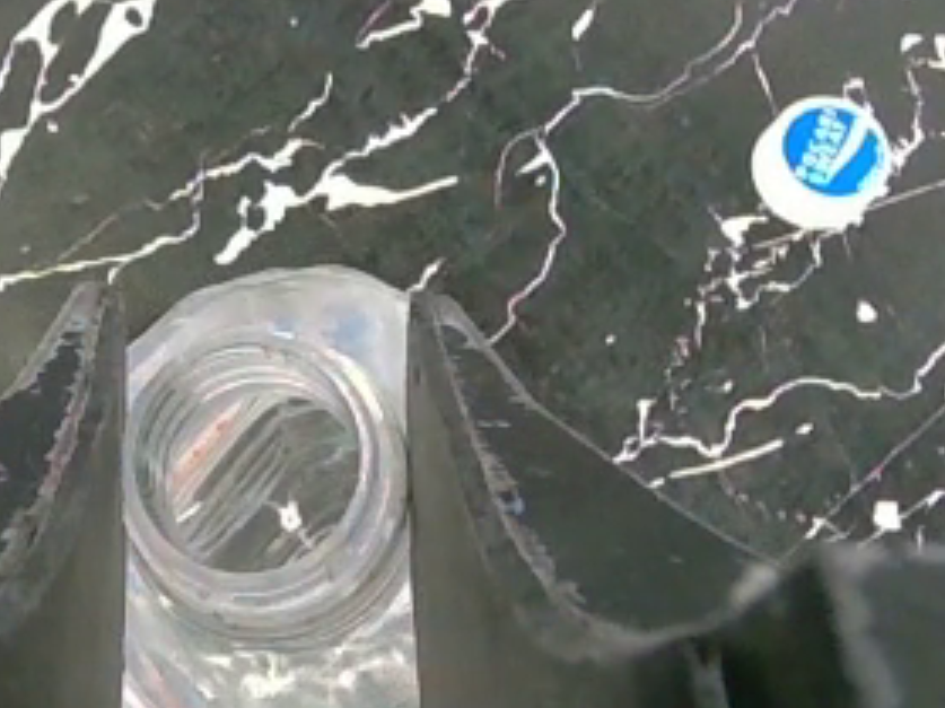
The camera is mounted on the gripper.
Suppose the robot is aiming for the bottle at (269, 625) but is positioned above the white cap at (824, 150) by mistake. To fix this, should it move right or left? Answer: Left.
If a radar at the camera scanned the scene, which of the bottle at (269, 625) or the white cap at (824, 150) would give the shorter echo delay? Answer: The bottle.
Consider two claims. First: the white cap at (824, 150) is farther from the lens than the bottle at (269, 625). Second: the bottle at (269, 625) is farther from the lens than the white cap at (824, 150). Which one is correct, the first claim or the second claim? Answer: The first claim.
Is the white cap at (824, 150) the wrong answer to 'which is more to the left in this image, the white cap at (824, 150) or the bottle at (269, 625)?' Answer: Yes.
